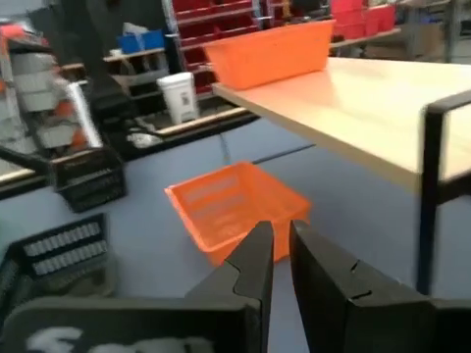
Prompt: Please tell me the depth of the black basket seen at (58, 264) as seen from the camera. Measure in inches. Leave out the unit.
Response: 13.5

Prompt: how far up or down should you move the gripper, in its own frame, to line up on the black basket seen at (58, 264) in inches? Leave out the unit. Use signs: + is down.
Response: 6.0

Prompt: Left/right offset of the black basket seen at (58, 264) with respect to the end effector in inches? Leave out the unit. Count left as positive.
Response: 8.6

